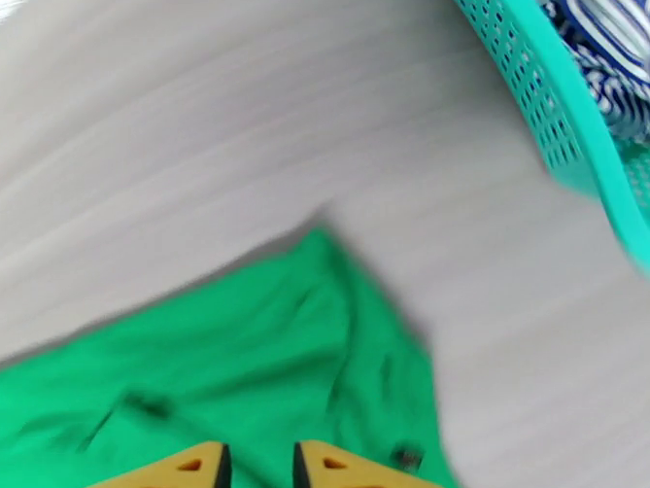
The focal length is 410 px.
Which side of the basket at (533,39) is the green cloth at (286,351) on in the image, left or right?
Left
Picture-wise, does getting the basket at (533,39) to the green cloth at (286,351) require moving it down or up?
Down
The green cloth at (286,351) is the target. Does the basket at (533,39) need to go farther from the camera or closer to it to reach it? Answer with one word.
Farther
